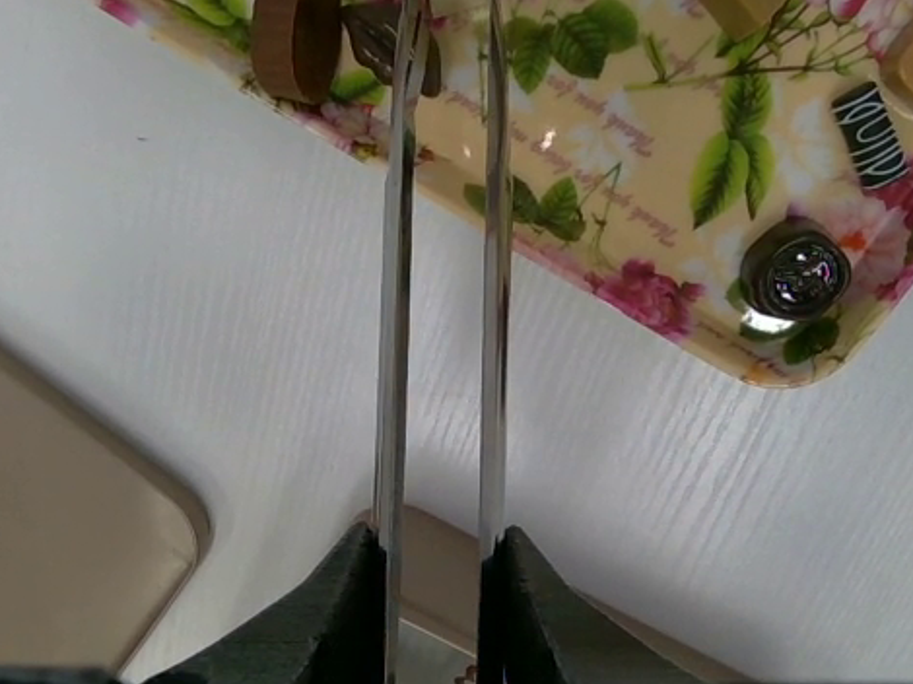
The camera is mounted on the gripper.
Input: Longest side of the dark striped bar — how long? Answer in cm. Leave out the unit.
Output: 2.6
